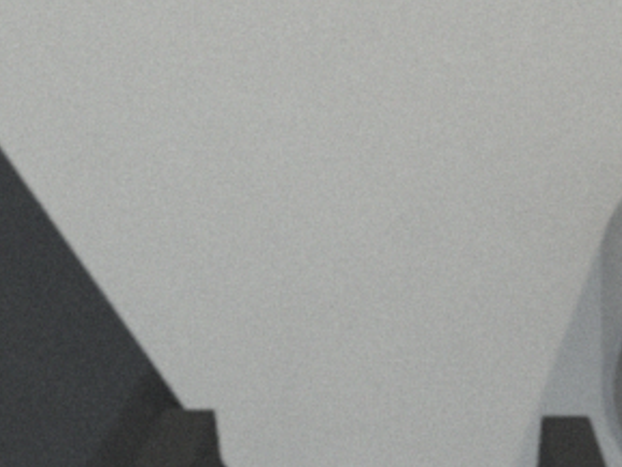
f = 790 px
Let me know whether the spot at pixel [89, 308] is farther from the camera than 0.5 m. Yes or no?
Yes.

what depth is the spot at pixel [132, 377] at
In meters, please.
1.120 m.

I'd like the distance from the camera to the spot at pixel [194, 179]. In meters, please.
0.283 m.

In this picture, how far from the camera is the spot at pixel [530, 41]? In meters, please.
0.244 m.

camera to the spot at pixel [481, 323] distance pls
In meters, please.
0.288 m.

Depth to the spot at pixel [414, 437], please. In meters, please.
0.314 m.

